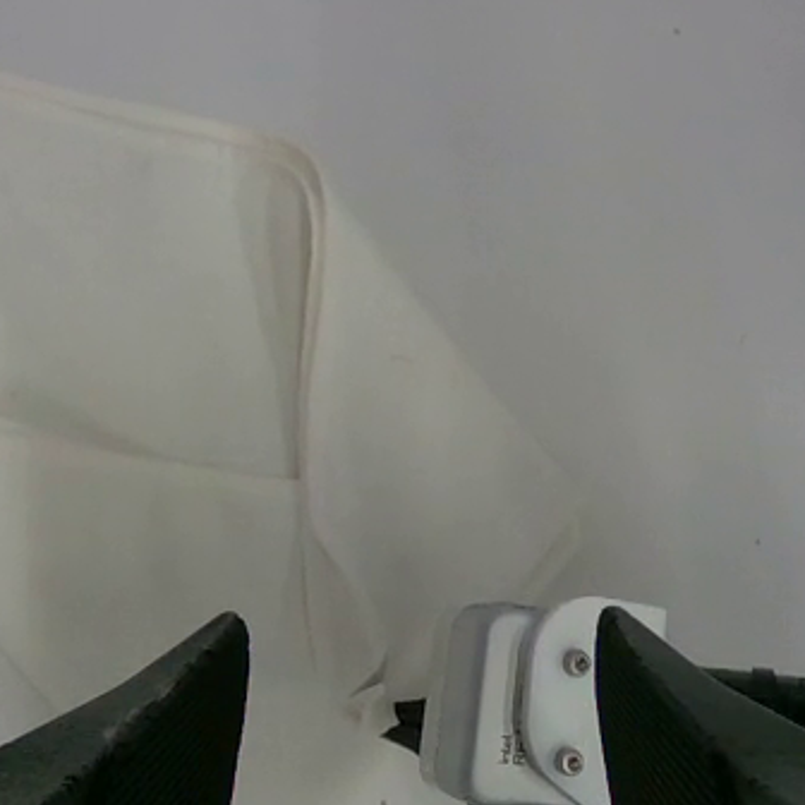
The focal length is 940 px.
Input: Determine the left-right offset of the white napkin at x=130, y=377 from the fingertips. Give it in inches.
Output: left 4.5 in
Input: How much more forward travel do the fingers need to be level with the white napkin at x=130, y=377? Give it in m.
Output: 0.197 m
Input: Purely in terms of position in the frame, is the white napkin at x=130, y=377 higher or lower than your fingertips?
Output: higher
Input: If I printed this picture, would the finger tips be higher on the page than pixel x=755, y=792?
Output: yes
